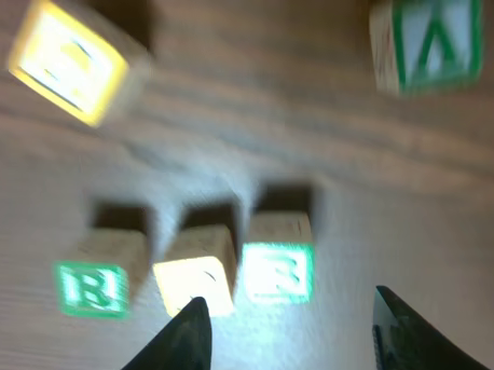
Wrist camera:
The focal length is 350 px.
Between the cube at (427, 41) and the green block at (92, 282), the one that comes first in depth is the cube.
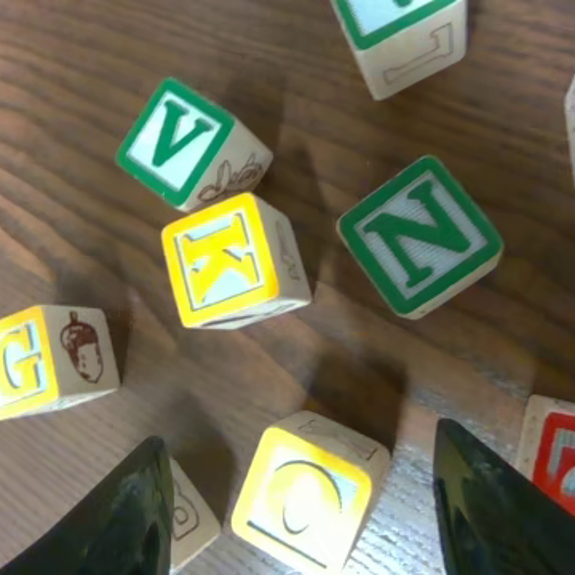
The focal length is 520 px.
Between the green block at (422, 238) and the cube at (190, 152), the one that comes first in depth is the green block.
